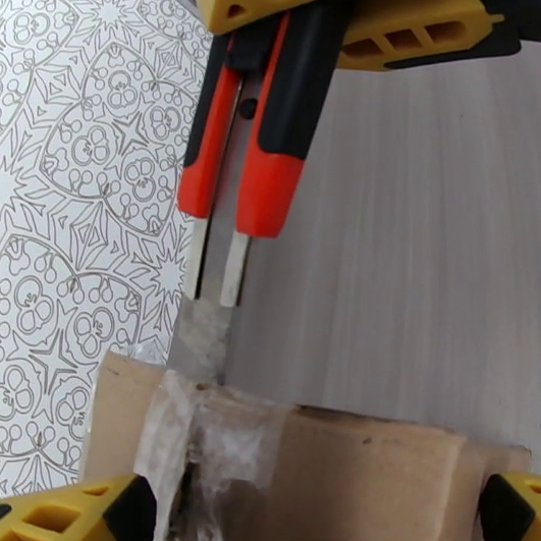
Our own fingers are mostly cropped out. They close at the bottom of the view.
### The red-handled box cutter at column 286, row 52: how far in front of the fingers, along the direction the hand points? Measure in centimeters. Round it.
Looks like 4 centimeters.

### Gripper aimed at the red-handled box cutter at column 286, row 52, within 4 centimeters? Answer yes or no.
no

